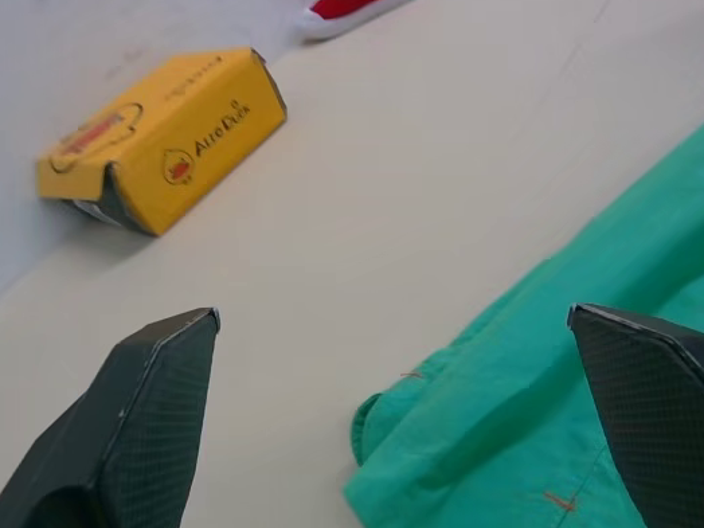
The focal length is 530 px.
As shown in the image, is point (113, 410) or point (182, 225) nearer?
point (113, 410)

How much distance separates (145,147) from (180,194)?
0.05 m

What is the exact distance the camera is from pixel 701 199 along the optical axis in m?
0.23

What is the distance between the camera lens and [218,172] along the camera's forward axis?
1.653ft

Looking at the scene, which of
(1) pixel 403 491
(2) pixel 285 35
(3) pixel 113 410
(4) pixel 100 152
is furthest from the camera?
(2) pixel 285 35

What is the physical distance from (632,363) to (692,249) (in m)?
0.17

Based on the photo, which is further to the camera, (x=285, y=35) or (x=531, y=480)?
(x=285, y=35)

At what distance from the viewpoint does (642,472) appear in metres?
0.08

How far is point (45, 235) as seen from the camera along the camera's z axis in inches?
19.27

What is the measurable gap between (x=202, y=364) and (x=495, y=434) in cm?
12.6

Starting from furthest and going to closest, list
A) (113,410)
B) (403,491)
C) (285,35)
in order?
(285,35) > (403,491) > (113,410)

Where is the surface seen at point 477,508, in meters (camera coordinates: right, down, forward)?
(0.042, 0.083, 0.176)

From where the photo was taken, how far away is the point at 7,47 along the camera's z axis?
1.499 ft

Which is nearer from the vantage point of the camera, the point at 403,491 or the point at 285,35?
the point at 403,491

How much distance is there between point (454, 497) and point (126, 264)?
1.318 ft

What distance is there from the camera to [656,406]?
0.250 feet

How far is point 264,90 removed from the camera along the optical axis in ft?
1.73

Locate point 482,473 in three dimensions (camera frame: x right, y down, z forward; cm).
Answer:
(4.6, 7.3, 18.3)

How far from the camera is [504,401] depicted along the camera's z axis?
0.583ft

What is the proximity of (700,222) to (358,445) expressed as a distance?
0.17 m

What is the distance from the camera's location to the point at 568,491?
179 mm

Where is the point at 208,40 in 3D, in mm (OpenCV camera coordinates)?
(-158, -246, 580)

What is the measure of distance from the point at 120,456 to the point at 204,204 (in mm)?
478
